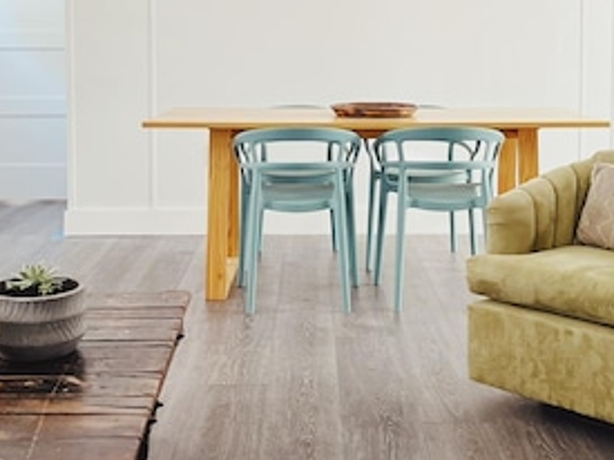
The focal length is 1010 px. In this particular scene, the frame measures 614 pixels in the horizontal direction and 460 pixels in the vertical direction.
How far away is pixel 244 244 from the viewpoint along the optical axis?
4637 mm

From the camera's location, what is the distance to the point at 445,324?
13.6 feet

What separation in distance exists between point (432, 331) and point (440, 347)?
0.68 ft

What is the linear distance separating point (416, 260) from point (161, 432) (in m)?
2.58

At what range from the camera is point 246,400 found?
10.8 ft

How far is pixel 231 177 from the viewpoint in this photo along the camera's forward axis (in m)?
4.75

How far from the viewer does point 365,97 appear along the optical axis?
19.6 feet

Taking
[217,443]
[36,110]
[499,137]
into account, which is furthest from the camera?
[36,110]

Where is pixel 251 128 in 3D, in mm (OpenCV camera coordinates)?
(-245, -450, 4412)

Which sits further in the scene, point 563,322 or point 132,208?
point 132,208

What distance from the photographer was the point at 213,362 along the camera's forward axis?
3676 millimetres

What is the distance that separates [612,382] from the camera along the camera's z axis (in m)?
2.89

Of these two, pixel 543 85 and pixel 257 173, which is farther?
pixel 543 85

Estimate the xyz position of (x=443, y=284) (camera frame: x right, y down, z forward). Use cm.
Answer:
(65, 25, 485)

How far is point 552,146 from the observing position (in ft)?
19.7

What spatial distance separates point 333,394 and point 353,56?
3034 mm

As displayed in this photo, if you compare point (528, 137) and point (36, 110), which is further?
point (36, 110)

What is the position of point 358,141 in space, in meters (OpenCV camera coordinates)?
(0.22, -0.39, 4.34)

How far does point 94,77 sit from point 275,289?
6.73 feet

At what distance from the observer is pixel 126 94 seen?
6.00 meters

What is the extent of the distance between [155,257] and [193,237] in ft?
1.87

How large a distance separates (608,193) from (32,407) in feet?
6.94

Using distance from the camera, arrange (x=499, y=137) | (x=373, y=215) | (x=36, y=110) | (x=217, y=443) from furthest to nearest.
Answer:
1. (x=36, y=110)
2. (x=373, y=215)
3. (x=499, y=137)
4. (x=217, y=443)
